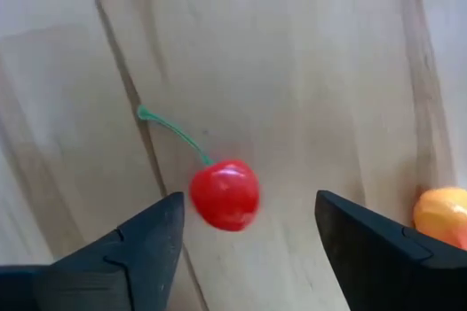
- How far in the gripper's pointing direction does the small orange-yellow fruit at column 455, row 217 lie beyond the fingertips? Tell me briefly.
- Still 1.3 cm.
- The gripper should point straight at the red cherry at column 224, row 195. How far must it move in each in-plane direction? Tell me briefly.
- The move is 1.2 cm to the left and 0.7 cm up.
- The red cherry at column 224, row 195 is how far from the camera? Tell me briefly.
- It's 10.5 cm away.
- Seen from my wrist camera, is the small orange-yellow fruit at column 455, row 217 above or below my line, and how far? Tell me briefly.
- The small orange-yellow fruit at column 455, row 217 is 1.2 cm down.
